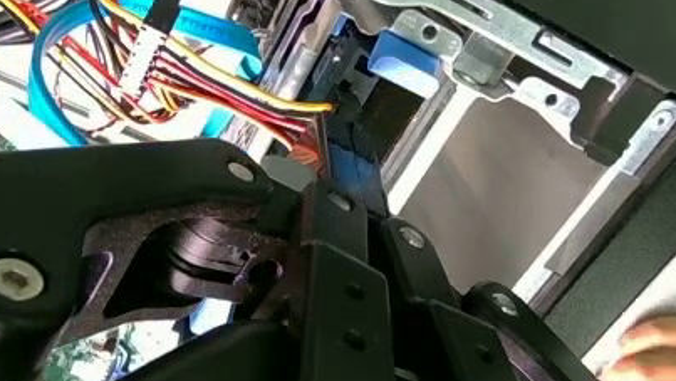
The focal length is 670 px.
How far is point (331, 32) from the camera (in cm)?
16.7
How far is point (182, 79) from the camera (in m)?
0.160
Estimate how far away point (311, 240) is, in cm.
10.4
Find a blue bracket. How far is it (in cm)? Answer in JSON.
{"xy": [395, 54], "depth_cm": 15.2}
